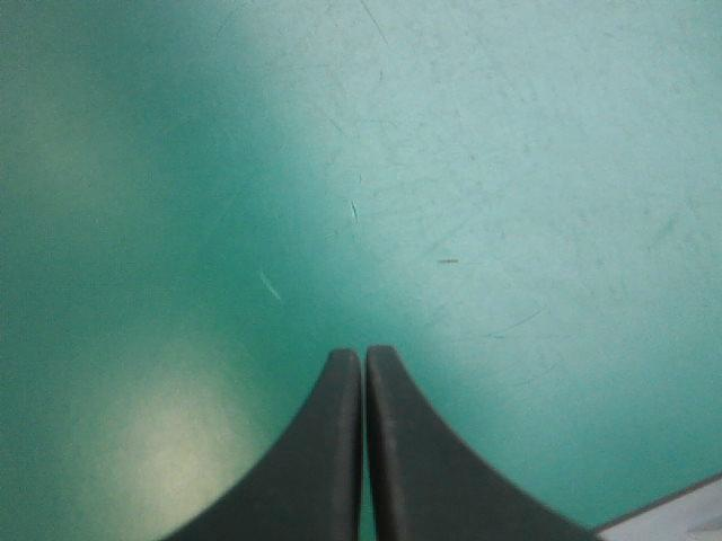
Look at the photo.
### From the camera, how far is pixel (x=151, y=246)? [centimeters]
27.3

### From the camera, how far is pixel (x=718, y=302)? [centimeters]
24.8

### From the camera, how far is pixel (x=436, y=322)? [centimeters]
25.6

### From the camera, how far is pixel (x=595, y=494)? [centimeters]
23.9

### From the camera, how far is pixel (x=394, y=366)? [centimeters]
10.5

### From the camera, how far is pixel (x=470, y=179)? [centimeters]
26.6

